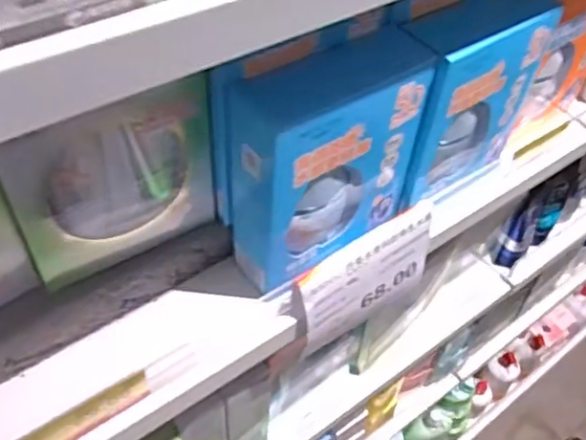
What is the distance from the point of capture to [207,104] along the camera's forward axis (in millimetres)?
420

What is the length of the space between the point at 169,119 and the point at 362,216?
187mm

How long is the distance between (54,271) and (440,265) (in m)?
0.515

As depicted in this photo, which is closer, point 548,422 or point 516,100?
point 516,100

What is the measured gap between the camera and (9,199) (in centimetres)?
39.1

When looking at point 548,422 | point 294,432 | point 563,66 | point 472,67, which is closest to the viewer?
point 472,67

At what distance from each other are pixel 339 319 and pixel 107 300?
19.8 cm

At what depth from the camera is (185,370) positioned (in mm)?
487

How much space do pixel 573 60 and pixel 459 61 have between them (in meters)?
0.250

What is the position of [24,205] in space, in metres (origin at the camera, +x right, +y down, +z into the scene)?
(-0.169, -0.009, 0.402)

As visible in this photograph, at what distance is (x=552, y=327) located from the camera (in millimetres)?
1507

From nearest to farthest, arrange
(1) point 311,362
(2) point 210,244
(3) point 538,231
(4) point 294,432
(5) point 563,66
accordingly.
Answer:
(2) point 210,244, (5) point 563,66, (1) point 311,362, (4) point 294,432, (3) point 538,231

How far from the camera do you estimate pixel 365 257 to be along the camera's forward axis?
50.9 centimetres

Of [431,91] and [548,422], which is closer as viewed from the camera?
[431,91]

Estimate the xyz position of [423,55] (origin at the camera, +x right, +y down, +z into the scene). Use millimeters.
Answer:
(93, -117, 436)

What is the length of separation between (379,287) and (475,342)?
2.229ft

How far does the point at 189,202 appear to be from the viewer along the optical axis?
0.478 m

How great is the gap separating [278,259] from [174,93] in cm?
15.1

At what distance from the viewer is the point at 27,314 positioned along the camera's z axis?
1.467 feet

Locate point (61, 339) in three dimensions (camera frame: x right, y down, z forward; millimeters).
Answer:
(-170, 87, 466)

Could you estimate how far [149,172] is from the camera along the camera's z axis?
0.443 metres

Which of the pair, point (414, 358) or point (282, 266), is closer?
point (282, 266)

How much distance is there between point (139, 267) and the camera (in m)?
0.485
